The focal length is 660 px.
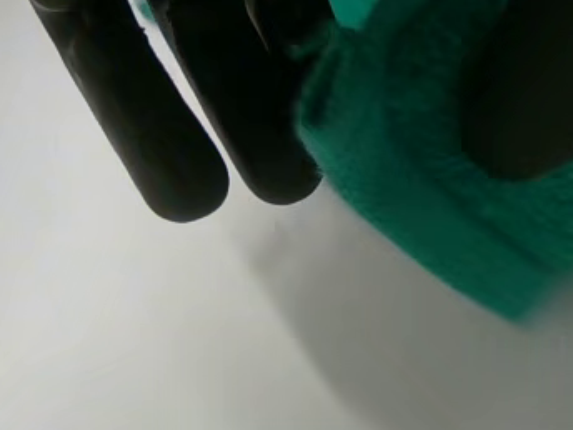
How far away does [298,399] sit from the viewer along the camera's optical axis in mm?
235

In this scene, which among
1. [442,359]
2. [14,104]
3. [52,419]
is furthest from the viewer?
[14,104]

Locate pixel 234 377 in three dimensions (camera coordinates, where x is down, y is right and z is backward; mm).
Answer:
(63, -20, -259)

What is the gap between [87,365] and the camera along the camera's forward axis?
0.316 metres

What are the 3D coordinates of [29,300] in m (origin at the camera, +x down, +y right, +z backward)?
(0.046, -0.136, -0.365)

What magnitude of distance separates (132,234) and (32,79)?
0.675ft

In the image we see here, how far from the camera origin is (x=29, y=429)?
12.71 inches

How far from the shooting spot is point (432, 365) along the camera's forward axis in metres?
0.206

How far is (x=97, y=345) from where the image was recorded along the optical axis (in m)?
0.319

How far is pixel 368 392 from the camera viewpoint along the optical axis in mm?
217

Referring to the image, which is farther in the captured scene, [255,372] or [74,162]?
[74,162]

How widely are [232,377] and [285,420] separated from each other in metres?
0.034

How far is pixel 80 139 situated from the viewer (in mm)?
408

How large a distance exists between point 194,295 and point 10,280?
147 mm

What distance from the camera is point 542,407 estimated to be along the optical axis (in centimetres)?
17.9

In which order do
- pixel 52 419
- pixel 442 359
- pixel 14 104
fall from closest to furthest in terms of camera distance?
pixel 442 359, pixel 52 419, pixel 14 104

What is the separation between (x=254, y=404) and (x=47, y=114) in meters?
0.281

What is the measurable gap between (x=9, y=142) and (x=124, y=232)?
16.6 cm

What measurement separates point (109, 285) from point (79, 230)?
0.051 m

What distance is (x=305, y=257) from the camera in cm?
25.9

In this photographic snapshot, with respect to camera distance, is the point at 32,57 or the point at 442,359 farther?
the point at 32,57

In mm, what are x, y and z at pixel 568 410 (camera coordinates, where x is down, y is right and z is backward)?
(54, 78, -174)
